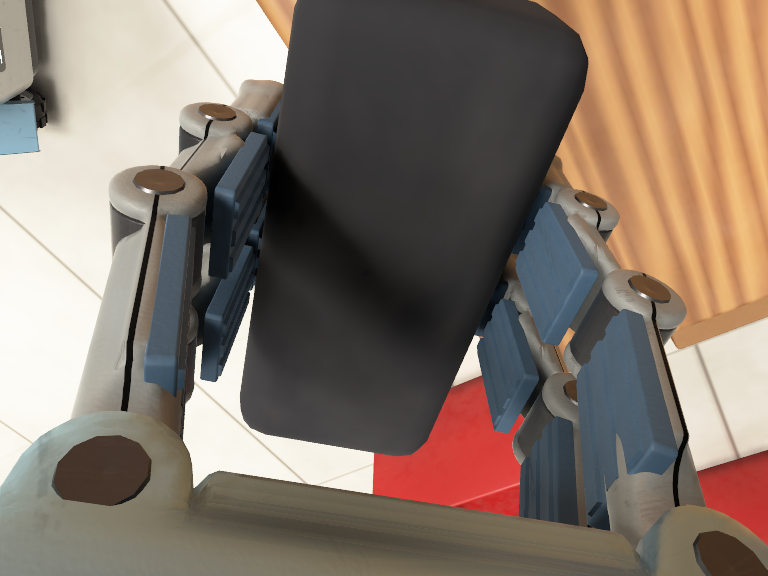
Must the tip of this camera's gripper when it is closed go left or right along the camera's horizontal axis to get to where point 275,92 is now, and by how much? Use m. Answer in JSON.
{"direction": "left", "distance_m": 0.027}

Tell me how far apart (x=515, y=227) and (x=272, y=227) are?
5.5cm

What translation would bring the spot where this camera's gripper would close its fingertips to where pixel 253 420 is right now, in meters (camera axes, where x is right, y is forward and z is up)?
(-0.038, 0.016, -0.055)

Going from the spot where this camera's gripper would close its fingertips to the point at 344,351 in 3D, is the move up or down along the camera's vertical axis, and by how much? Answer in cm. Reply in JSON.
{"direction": "down", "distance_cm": 3.3}

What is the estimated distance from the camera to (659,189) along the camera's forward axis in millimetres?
318

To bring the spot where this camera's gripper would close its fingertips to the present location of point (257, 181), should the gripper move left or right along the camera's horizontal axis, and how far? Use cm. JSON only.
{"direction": "left", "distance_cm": 2.7}

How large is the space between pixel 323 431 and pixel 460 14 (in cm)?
11.5

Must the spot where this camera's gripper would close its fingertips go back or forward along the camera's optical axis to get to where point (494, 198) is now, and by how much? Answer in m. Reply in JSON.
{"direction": "back", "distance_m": 0.027}

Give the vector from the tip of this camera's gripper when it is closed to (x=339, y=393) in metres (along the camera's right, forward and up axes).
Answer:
(-0.013, 0.008, -0.045)

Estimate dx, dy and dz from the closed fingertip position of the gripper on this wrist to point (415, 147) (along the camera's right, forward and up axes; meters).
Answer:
(0.006, -0.034, 0.012)

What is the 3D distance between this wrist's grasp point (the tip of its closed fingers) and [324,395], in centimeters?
5.0

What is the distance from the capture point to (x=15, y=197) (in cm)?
122.1

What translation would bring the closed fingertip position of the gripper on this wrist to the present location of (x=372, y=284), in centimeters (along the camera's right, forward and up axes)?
(-0.3, -1.4, -1.5)

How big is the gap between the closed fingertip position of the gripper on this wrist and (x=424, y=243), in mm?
23

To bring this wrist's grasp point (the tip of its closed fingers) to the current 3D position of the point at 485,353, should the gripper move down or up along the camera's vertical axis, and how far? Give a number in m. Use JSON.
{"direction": "down", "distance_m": 0.033}

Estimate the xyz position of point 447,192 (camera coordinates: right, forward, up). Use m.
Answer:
(0.013, 0.120, 0.020)

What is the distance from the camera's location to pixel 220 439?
5.504ft

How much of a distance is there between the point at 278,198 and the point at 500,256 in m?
0.052

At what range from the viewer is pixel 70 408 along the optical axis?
1.609 meters

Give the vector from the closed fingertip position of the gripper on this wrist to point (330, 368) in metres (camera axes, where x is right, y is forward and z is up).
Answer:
(-0.015, 0.002, -0.037)
